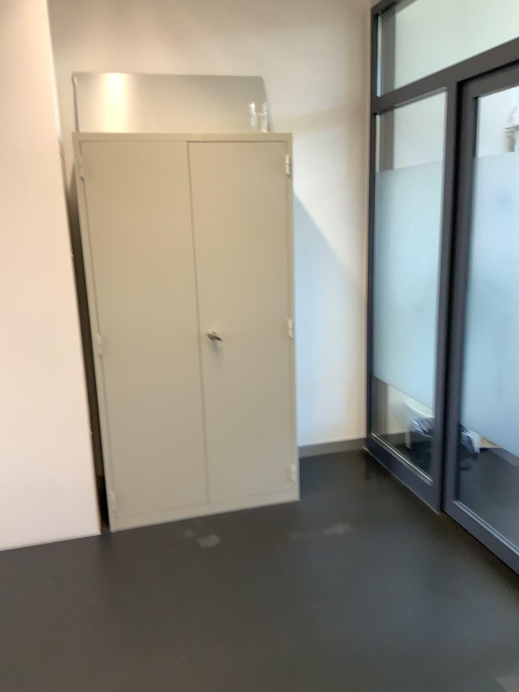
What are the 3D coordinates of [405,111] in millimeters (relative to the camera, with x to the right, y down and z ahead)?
(876, -1356, 3438)

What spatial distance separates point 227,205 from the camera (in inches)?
107

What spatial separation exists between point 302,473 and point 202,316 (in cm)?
128

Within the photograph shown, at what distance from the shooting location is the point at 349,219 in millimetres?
3449

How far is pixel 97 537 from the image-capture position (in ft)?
9.27

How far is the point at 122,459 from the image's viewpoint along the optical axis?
9.30ft

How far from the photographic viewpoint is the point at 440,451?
9.52ft

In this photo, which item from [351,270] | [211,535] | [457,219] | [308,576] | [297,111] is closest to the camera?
[308,576]

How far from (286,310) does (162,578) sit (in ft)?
4.47

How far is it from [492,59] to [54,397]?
239 centimetres

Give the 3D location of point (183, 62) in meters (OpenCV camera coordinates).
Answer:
(-0.40, -1.47, 3.07)

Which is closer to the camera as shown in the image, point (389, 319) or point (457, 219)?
point (457, 219)

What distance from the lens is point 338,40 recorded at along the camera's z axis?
3.24m

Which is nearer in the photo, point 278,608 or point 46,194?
point 278,608

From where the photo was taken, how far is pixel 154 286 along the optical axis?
2717 mm

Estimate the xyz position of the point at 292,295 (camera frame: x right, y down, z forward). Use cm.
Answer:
(20, -26, 340)

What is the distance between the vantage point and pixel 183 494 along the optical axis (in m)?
2.97

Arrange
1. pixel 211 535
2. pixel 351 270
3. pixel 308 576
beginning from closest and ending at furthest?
pixel 308 576 → pixel 211 535 → pixel 351 270

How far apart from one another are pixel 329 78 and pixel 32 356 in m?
2.21

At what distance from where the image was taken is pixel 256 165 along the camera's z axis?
273 cm

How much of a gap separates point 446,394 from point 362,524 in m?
0.77

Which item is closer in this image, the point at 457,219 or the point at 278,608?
the point at 278,608

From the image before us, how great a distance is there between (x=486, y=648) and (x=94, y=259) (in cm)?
221
